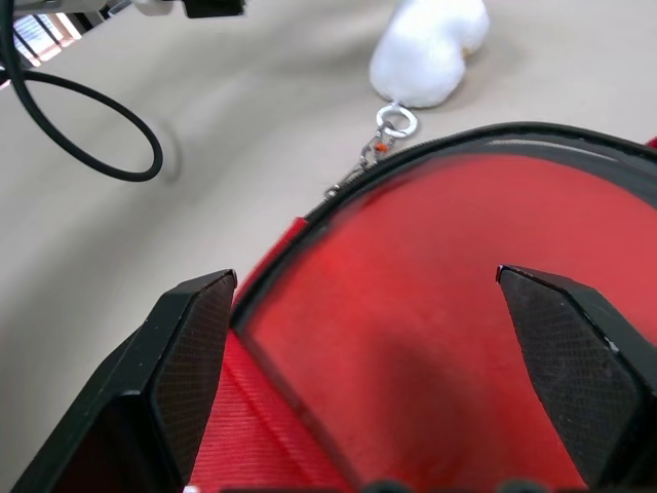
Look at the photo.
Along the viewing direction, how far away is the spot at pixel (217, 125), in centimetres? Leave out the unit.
27.5

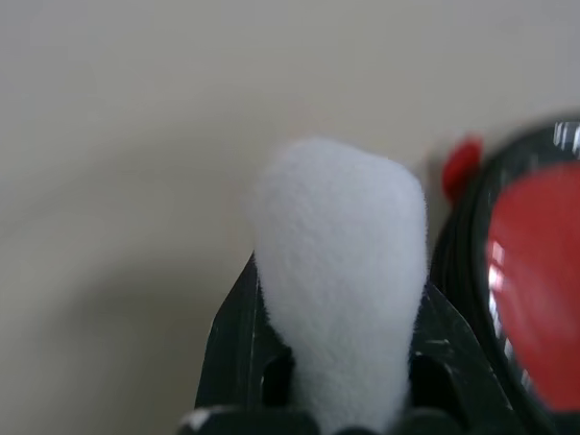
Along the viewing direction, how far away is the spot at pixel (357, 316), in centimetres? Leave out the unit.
6.0

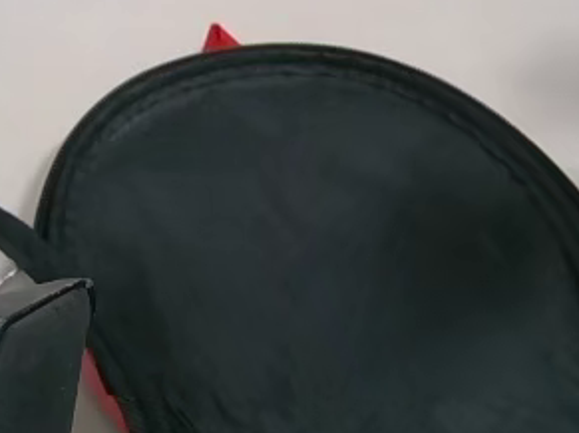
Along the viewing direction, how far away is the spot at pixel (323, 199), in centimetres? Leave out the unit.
25.1

